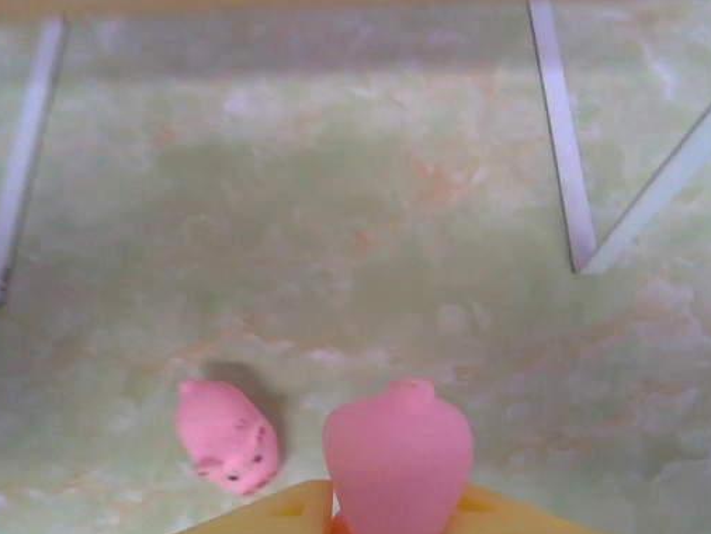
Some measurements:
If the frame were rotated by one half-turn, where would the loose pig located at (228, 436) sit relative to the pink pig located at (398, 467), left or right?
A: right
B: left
A: right
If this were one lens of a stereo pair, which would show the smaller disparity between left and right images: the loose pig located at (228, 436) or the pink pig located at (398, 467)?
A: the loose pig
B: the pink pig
A: the loose pig
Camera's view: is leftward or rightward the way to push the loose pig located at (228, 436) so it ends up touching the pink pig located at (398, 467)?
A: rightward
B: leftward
A: rightward
